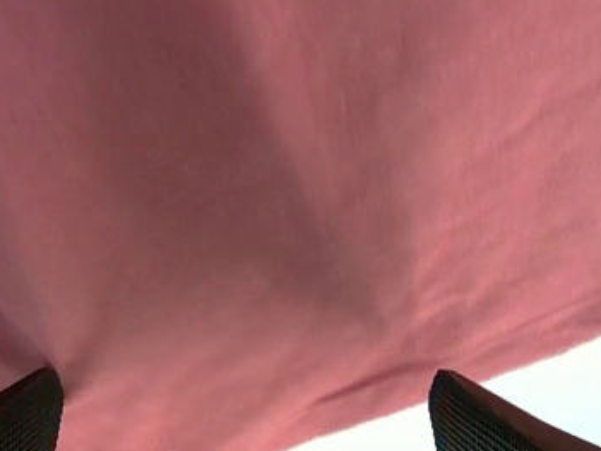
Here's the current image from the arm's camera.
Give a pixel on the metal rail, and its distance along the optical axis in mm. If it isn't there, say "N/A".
N/A
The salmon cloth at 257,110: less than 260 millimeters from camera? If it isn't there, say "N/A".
yes
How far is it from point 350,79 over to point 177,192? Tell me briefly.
Point 177,192 lies at a distance from point 350,79 of about 37 millimeters.
